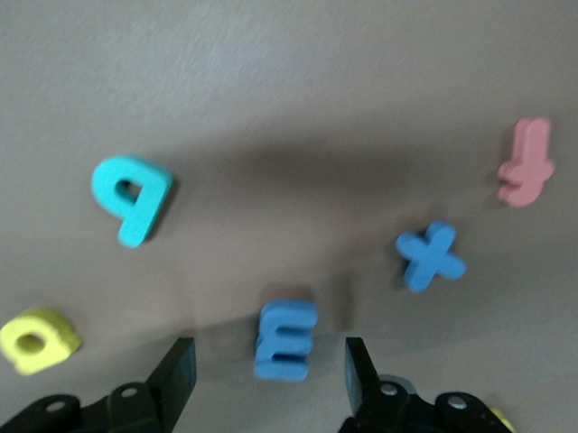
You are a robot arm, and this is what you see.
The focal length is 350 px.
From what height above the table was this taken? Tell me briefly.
The camera is at 5.4 inches.
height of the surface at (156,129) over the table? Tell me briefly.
Its height is 0.0 inches.
